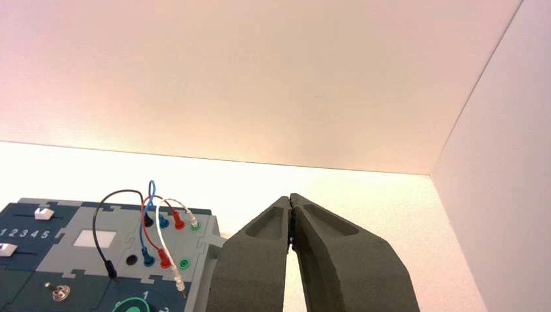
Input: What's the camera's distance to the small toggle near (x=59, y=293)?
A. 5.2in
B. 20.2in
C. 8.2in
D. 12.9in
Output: D
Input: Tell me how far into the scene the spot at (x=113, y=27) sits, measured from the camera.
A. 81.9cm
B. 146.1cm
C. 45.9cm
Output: C
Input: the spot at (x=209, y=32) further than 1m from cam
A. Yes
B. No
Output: B
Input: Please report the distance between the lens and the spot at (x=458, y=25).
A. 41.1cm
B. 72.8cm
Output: A
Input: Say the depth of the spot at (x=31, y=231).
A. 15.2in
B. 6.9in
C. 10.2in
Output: A
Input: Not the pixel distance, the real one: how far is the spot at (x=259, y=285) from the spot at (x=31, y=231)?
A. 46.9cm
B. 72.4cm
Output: A
